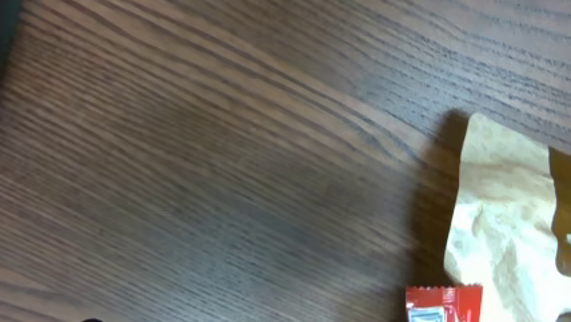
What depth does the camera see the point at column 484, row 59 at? 20.2 cm or so.
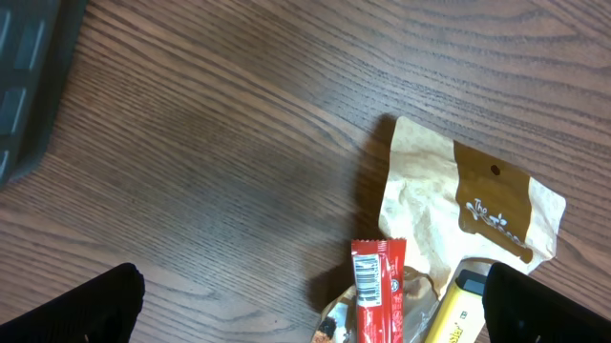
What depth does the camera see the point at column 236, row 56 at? 20.3 cm or so.
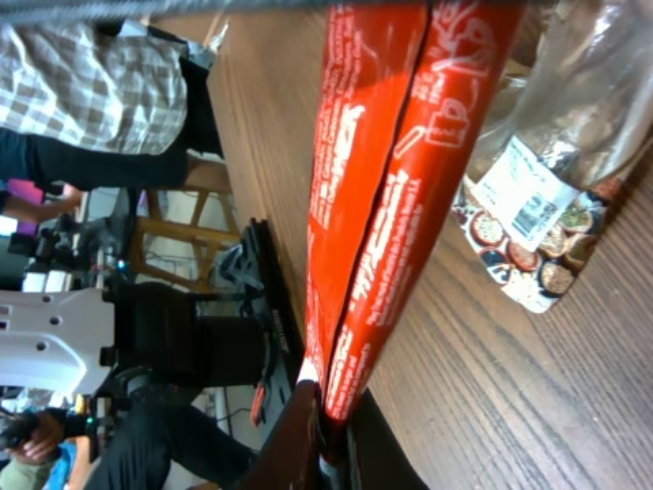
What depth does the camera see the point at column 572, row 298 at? 21.2 cm or so.
